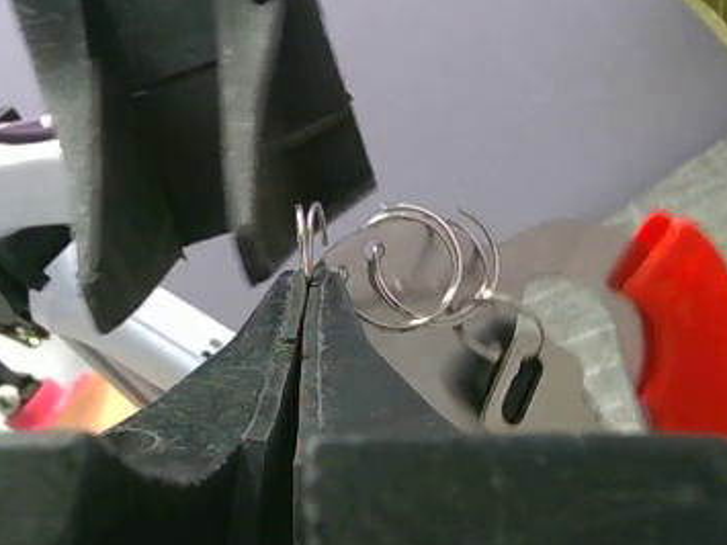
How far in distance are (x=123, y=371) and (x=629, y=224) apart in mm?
528

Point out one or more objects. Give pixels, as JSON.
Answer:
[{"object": "red clip", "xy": [693, 337]}, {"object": "thin metal rings", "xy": [414, 265]}]

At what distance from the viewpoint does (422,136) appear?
0.778 metres

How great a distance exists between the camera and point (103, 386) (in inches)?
41.51

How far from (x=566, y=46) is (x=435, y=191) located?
0.187m

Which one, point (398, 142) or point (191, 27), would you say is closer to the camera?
point (191, 27)

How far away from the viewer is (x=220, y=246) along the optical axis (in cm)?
82.5

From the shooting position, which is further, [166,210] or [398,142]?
[398,142]

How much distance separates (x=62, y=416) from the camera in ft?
3.550

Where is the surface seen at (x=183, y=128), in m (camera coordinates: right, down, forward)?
(-0.054, -0.044, 0.238)

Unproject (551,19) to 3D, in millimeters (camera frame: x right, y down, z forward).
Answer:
(173, -232, 726)

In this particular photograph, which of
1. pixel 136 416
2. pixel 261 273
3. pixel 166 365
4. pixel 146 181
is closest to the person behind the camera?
pixel 136 416

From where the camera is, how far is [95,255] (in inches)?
6.96

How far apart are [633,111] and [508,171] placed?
0.130 metres

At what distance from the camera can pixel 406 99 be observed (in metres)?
0.761

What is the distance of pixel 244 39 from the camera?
199 mm

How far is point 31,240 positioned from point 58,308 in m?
0.048

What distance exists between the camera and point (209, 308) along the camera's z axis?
0.861 meters
